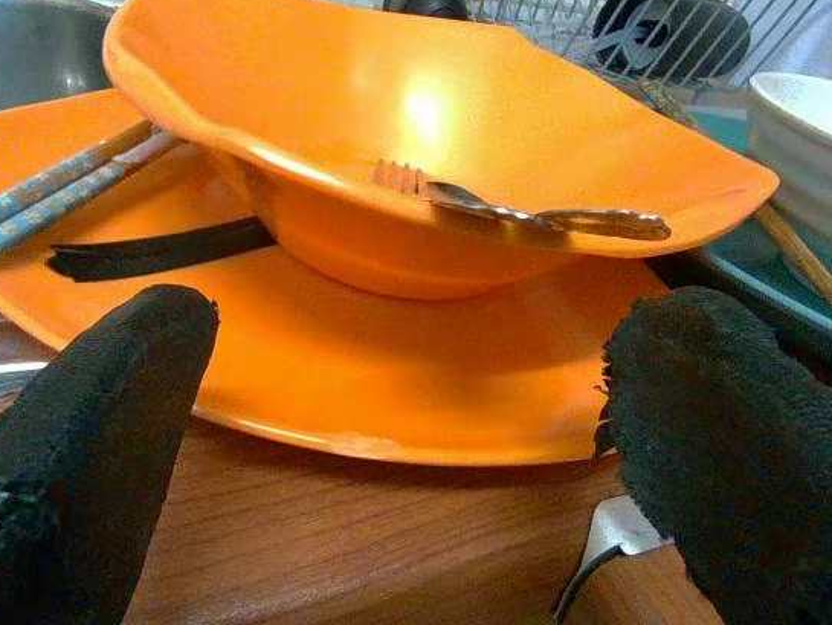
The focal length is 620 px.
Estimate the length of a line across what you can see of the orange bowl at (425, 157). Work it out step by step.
Actual size ≈ 14.6 cm
Edge pixels: (139, 110), (751, 211)
Size in pixels = √((751 - 139)² + (211 - 110)²) = 620 px
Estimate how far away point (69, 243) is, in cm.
16.8
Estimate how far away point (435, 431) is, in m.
0.14
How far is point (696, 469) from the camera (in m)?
0.08
